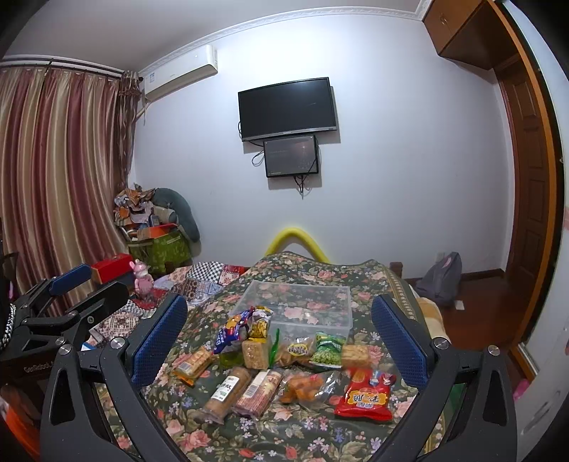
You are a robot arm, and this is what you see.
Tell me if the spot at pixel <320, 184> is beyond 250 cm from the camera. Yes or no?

No.

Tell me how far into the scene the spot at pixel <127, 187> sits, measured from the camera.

192 cm.

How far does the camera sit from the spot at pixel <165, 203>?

178 cm.

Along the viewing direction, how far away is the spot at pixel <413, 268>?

158 cm.

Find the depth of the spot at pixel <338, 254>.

171 cm.

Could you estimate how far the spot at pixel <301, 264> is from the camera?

91 cm.

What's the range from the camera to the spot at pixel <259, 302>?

60 cm.

